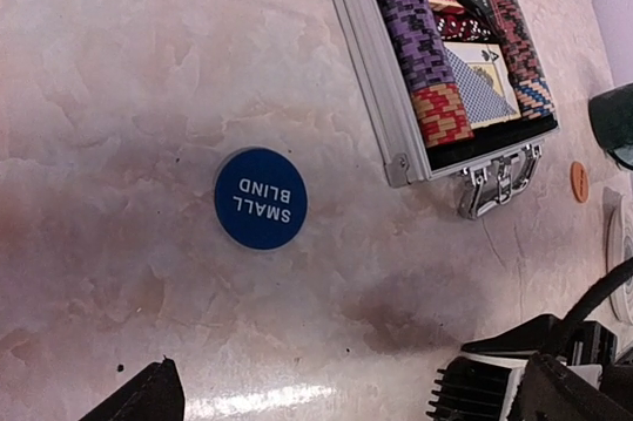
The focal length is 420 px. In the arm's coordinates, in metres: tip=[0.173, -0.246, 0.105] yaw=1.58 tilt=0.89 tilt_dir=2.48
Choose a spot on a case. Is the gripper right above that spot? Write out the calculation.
Case: pixel (497, 149)
Spot straight below the gripper: (213, 333)
Error right in the image ~ 0.184 m
Error up in the image ~ 0.105 m
Image right, in the arm's axes = (cos(yaw), sin(yaw)) = (cos(1.58), sin(1.58)) = (-0.009, 1.000)
Image up, in the arm's axes = (-sin(yaw), cos(yaw)) = (-1.000, -0.009)
Move = error right * image right + error up * image up = 0.184 * (-0.009, 1.000) + 0.105 * (-1.000, -0.009) = (-0.107, 0.183) m
Target = tip + move = (0.173, -0.246) + (-0.107, 0.183) = (0.066, -0.063) m
Length of the move = sqrt((-0.107)**2 + 0.183**2) = 0.212 m
Lined up (within 0.02 m)? 0.212 >= 0.02, so no
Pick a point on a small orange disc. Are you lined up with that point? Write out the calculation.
Small orange disc: pixel (580, 181)
Spot straight below the gripper: (213, 333)
Error right in the image ~ 0.418 m
Error up in the image ~ 0.112 m
Image right, in the arm's axes = (cos(yaw), sin(yaw)) = (cos(1.58), sin(1.58)) = (-0.009, 1.000)
Image up, in the arm's axes = (-sin(yaw), cos(yaw)) = (-1.000, -0.009)
Move = error right * image right + error up * image up = 0.418 * (-0.009, 1.000) + 0.112 * (-1.000, -0.009) = (-0.116, 0.417) m
Target = tip + move = (0.173, -0.246) + (-0.116, 0.417) = (0.057, 0.171) m
Length of the move = sqrt((-0.116)**2 + 0.417**2) = 0.433 m
Lined up (within 0.02 m)? 0.433 >= 0.02, so no
